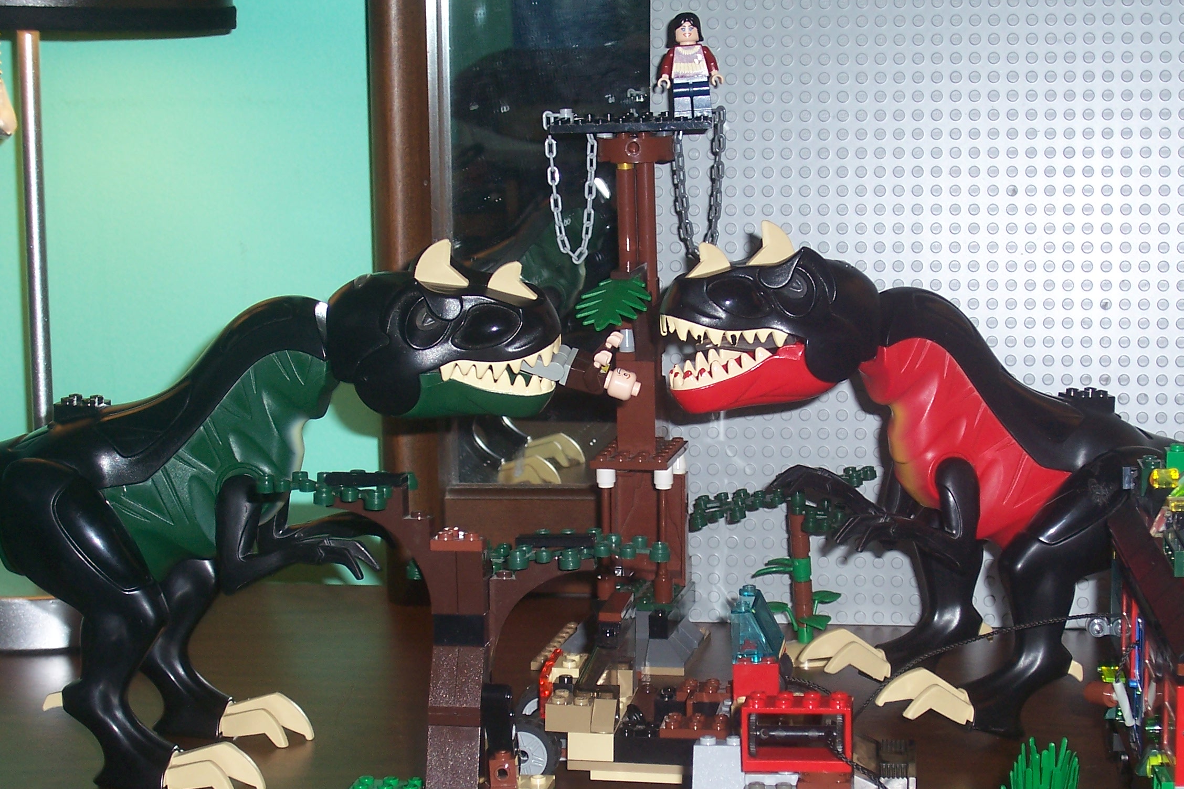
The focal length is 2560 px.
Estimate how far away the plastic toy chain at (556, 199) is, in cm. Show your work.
Opposite edges: (568, 108), (579, 264)
Actual span ~ 6.4 cm
Apparent span = sqrt((579 - 568)**2 + (264 - 108)**2) = 156 px
Depth = focal length * actual span / apparent span = 2560 * 6.4 / 156 = 105.0 cm
